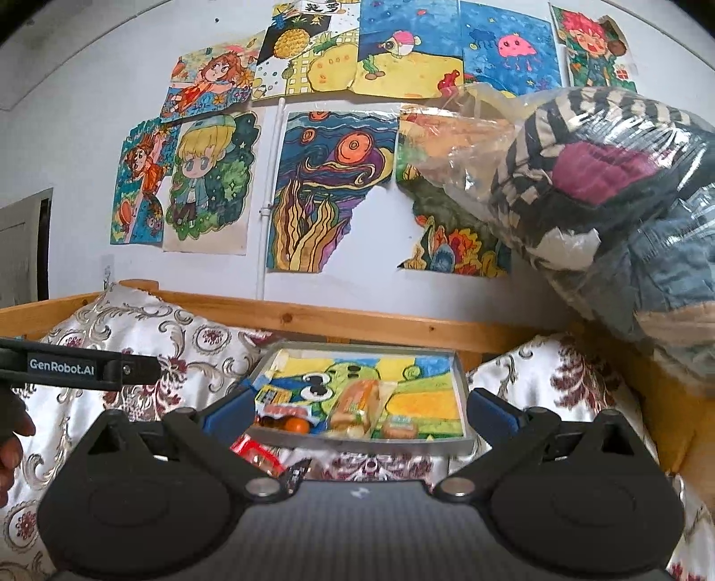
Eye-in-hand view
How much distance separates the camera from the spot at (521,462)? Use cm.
About 6.3 cm from the camera.

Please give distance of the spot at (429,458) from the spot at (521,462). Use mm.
Looks like 370 mm.

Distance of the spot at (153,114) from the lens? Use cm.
Close to 70.8 cm.

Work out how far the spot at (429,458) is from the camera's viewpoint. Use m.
0.394 m or so.

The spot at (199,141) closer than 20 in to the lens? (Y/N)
N

